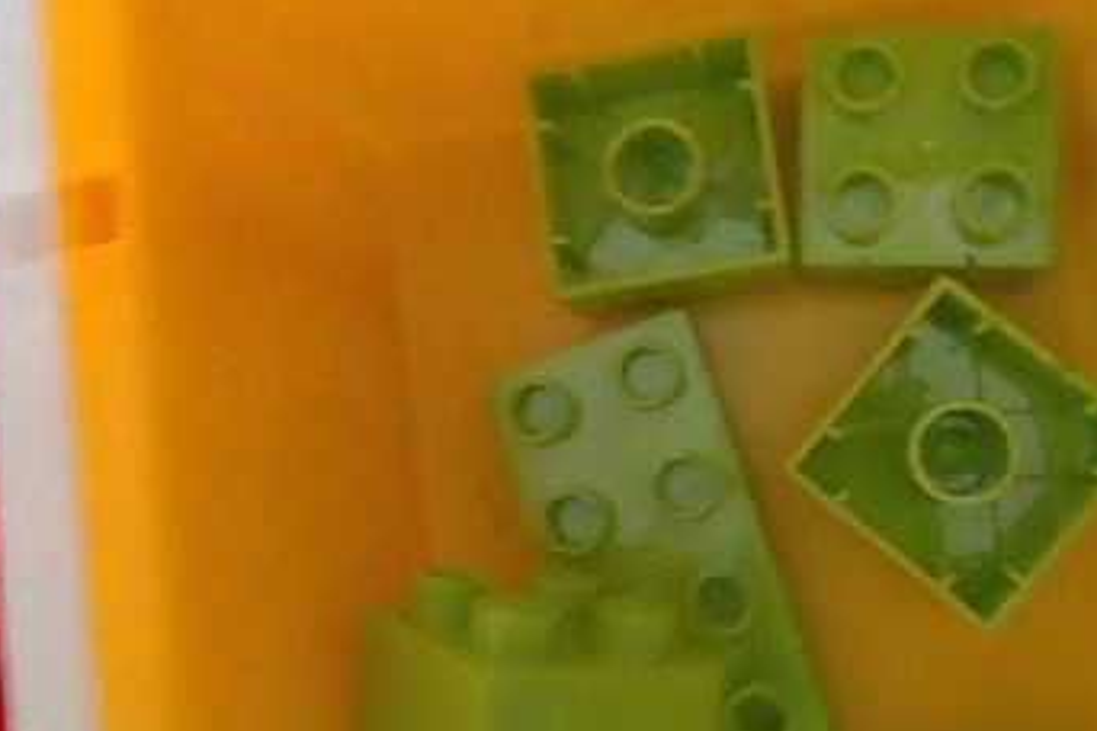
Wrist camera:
Excluding the object nearer the right edge of the view, which one remains, the lime green lego located at (652, 145) or the small green plastic brick located at (973, 450)?
A. the lime green lego
B. the small green plastic brick
Answer:
A
The small green plastic brick located at (973, 450) would end up on which side, right or left, if the picture were turned through 360°?
A. left
B. right
Answer:
B
Suppose the image is mirrored top-to-bottom; is the lime green lego located at (652, 145) then positioned lower in it than the small green plastic brick located at (973, 450)?
A. no
B. yes
Answer:
B
